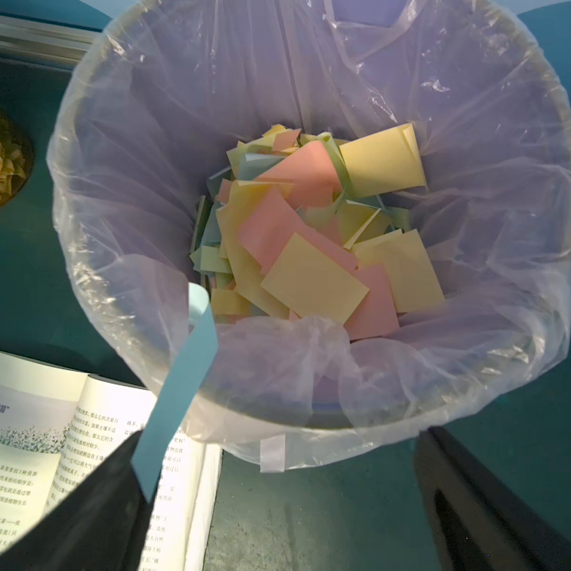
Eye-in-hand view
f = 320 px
**Moving straight at a fixed speed, which of the light blue sticky note at pixel <150, 468> or the book would take the camera more seconds to touch?**
the book

**If the light blue sticky note at pixel <150, 468> tows the book behind it, which way is the pair heading in the image, right or left?**
right

**In a horizontally flipped copy of this photo, which side would the book be on compared with the light blue sticky note at pixel <150, 468>, right or left?**
right

**Suppose the wrist-camera picture is spun 180 degrees. Of the book or the yellow sticky note at pixel <308, 282>, which ends up closer to the image's top?**
the book

